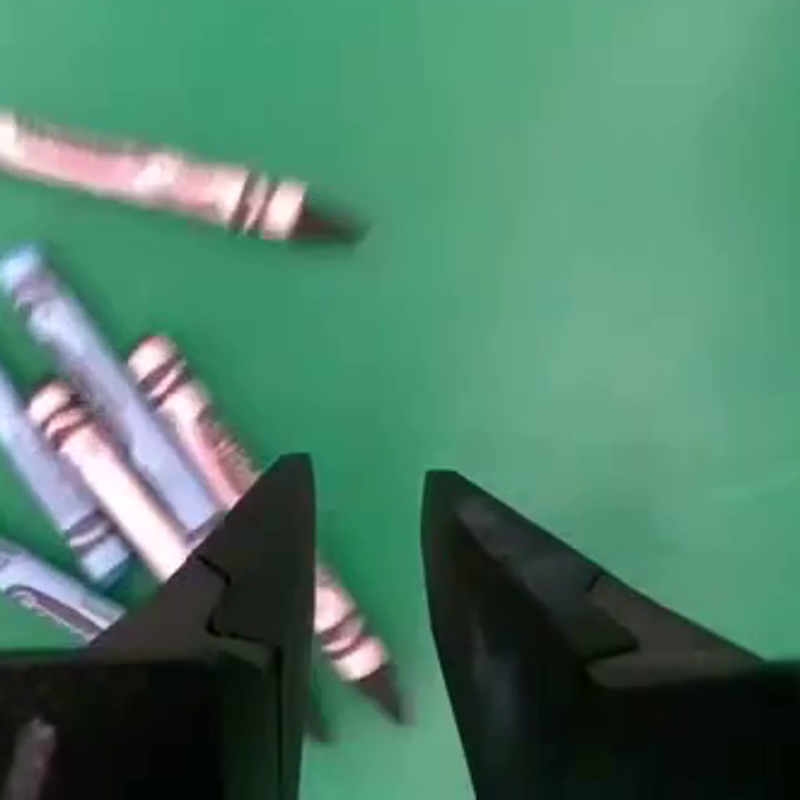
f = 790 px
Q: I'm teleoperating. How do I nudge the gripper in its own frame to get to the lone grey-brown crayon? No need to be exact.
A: 4 cm to the left, 4 cm up, 7 cm forward
